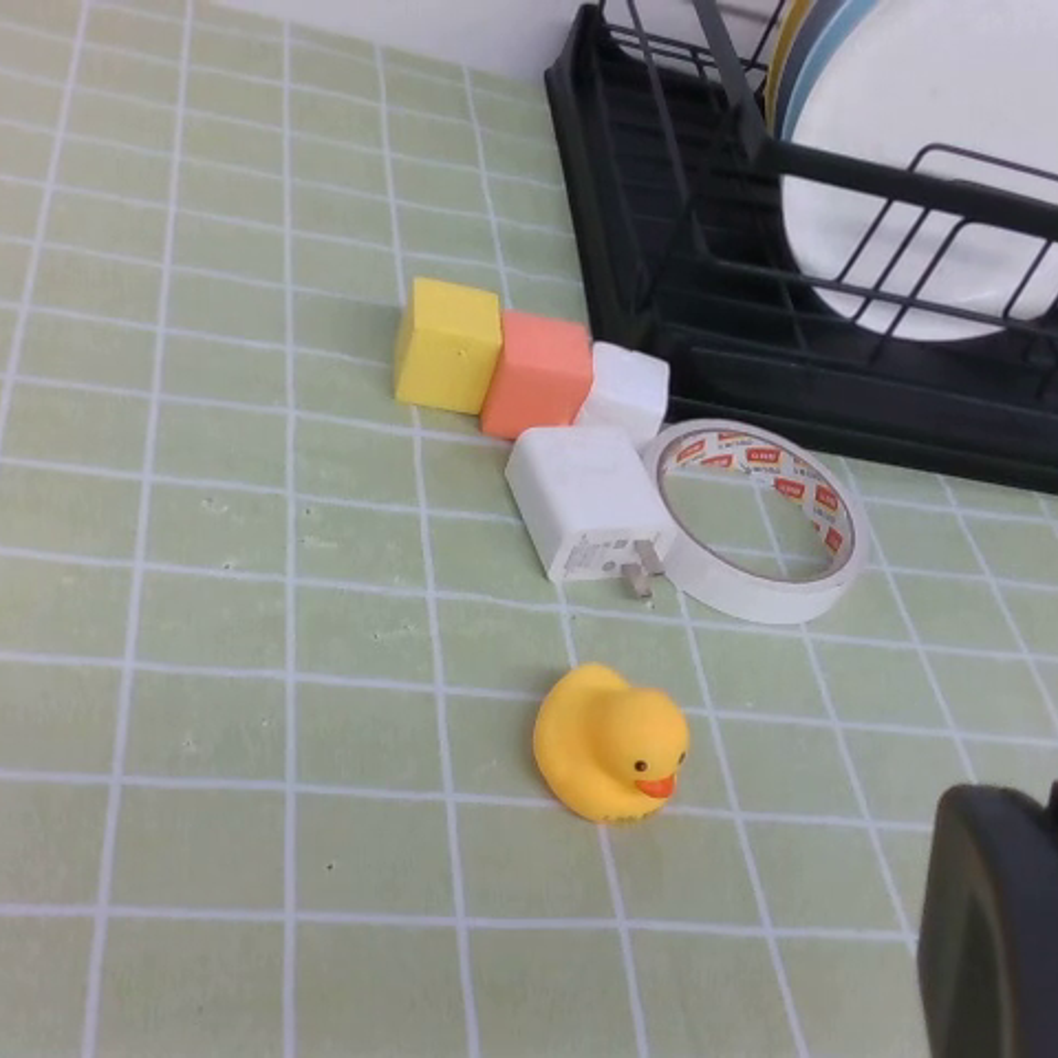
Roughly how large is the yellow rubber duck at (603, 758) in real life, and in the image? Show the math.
True span ≈ 4.2 cm
Edge pixels: (578, 815), (634, 688)
Span in the image = √((634 - 578)² + (815 - 688)²) = 139 px
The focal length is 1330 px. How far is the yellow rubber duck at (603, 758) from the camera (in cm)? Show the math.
Distance from the camera = focal length × true span / span in the image = 1330 × 4.2 / 139 = 40.2 cm
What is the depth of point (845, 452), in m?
0.577
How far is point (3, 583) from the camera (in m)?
0.405
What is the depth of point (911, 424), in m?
0.572
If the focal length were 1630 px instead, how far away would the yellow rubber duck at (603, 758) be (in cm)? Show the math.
Distance from the camera = focal length × true span / span in the image = 1630 × 4.2 / 139 = 49.3 cm
